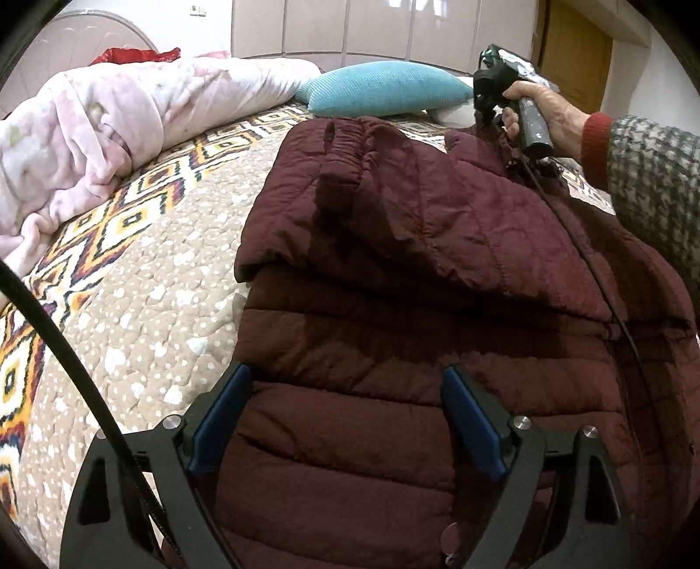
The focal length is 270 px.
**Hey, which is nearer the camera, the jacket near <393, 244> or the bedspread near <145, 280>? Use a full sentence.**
Checking the jacket near <393, 244> against the bedspread near <145, 280>, the one with less depth is the jacket.

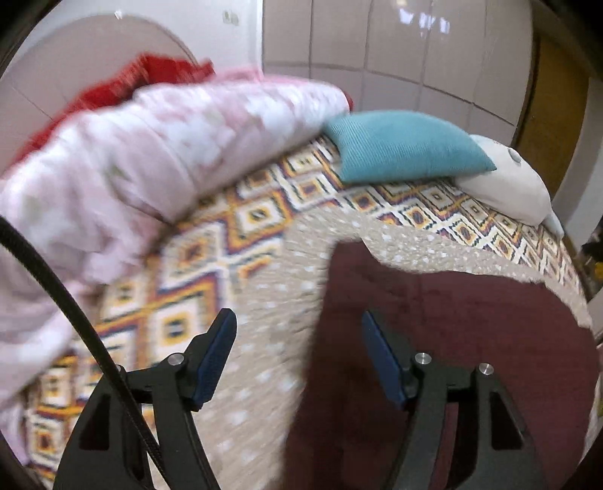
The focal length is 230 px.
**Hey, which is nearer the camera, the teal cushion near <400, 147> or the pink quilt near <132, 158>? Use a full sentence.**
Checking the teal cushion near <400, 147> against the pink quilt near <132, 158>, the one with less depth is the pink quilt.

